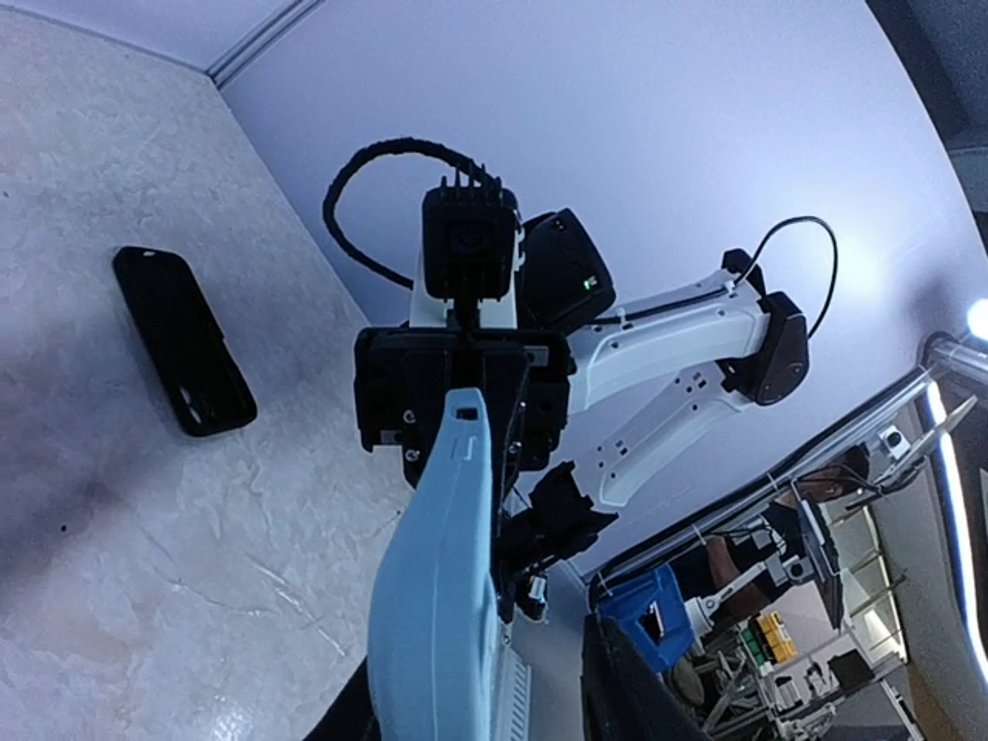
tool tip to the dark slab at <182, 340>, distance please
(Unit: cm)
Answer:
34.0 centimetres.
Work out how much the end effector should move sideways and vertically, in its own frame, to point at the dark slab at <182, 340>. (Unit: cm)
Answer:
Left: 22.0 centimetres, down: 4.3 centimetres.
